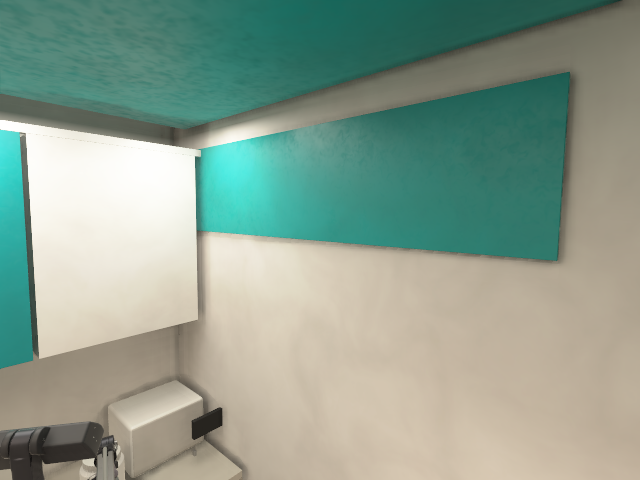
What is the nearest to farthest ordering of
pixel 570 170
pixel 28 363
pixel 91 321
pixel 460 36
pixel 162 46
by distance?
pixel 570 170, pixel 460 36, pixel 162 46, pixel 91 321, pixel 28 363

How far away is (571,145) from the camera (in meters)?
0.926

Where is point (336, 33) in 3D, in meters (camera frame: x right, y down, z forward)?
(0.048, -0.607, 1.016)

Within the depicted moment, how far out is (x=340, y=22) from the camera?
957mm

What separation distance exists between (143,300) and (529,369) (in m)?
1.809

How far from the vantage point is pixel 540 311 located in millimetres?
994

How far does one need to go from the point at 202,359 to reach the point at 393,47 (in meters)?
2.071

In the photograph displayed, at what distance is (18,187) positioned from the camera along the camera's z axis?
4.831 ft

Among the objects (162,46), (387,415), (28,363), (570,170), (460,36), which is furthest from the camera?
(28,363)

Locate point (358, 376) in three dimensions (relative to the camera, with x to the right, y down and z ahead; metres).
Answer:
(0.160, 0.566, 1.435)

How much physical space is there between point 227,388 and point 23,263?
4.021 ft

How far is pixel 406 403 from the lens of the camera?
129.5 cm

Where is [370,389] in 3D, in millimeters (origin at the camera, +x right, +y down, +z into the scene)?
(204, 605, 1399)

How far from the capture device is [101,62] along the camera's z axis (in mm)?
1233

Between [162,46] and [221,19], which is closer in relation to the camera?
[221,19]

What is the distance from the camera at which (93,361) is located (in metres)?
2.065

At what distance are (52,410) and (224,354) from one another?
0.964 metres

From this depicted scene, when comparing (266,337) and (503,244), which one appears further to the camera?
(266,337)

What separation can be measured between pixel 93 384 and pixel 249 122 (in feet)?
5.905

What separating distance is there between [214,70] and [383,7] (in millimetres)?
693

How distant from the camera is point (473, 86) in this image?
3.540 feet

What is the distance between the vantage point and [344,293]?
1459 millimetres

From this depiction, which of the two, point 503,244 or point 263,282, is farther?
point 263,282
